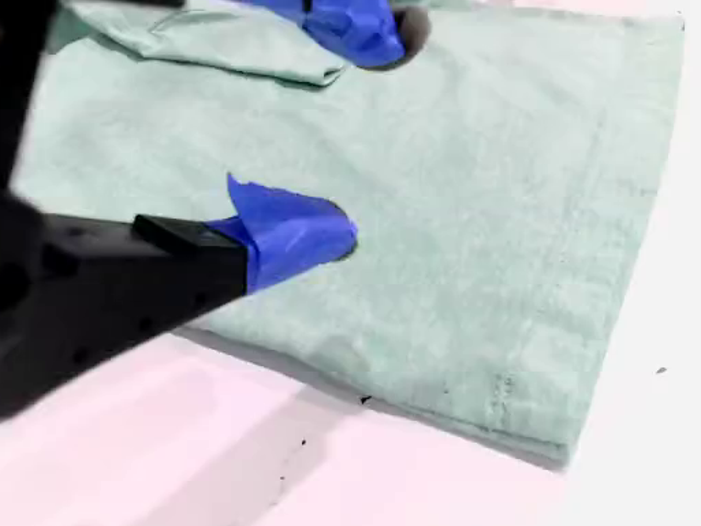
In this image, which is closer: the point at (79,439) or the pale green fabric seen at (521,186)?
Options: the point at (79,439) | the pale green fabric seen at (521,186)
the point at (79,439)
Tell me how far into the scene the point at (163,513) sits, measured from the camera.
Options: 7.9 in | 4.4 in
7.9 in
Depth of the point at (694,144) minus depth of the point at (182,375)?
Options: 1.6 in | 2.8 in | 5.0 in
1.6 in
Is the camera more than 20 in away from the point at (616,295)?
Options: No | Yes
No
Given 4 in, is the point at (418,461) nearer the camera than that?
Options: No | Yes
No
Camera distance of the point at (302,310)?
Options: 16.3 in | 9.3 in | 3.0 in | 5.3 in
9.3 in
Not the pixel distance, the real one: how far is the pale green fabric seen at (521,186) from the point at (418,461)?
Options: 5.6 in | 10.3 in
5.6 in
